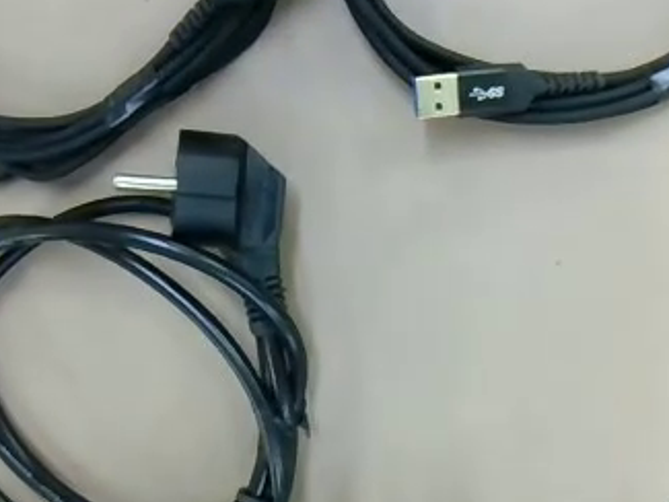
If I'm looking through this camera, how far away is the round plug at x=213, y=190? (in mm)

Approximately 223 mm

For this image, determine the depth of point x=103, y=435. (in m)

Approximately 0.279 m

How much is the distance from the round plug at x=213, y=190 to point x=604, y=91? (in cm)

Approximately 12.2 cm

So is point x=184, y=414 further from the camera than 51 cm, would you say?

No

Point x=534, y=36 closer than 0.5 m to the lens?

Yes

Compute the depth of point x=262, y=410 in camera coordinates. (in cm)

Approximately 24.0 cm

